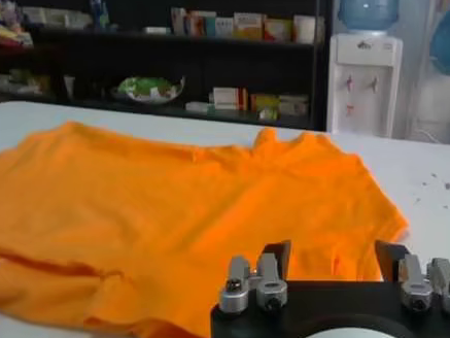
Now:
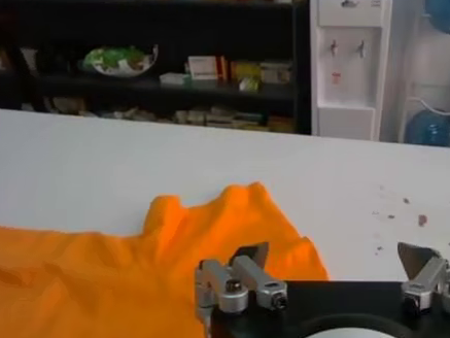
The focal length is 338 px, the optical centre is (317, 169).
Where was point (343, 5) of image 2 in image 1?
[359, 46]
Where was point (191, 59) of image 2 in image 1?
[215, 90]
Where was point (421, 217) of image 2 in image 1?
[445, 185]
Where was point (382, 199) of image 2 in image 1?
[413, 174]
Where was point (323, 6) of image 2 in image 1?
[342, 46]
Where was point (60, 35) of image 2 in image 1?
[97, 65]
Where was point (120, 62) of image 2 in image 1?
[152, 89]
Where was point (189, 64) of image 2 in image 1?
[214, 94]
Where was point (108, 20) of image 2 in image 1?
[143, 53]
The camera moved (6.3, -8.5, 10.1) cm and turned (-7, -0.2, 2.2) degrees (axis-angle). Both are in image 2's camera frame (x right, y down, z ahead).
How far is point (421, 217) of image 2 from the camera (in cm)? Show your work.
Match in image 1: (445, 185)
Lens distortion: small
Corrected for the turn = (445, 185) rotated by (7, 0.2, -2.2) degrees = (446, 139)
Shift in y = 139 - 217 = -78 px
Pixels from centre = 139 - 169 = -30 px
Depth = (focal length * move down - pixels from centre * move ahead) / shift = (338 * (-8.5) - (-30) * 10.1) / (-78) = (-2873 - (-303)) / (-78) = -2570 / (-78) = 32.9 cm
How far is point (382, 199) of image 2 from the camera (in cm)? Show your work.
Match in image 1: (413, 174)
Lens distortion: small
Corrected for the turn = (413, 174) rotated by (7, 0.2, -2.2) degrees = (414, 129)
Shift in y = 129 - 199 = -70 px
Pixels from centre = 129 - 169 = -40 px
Depth = (focal length * move down - pixels from centre * move ahead) / shift = (338 * (-8.5) - (-40) * 10.1) / (-70) = (-2873 - (-404)) / (-70) = -2469 / (-70) = 35.3 cm
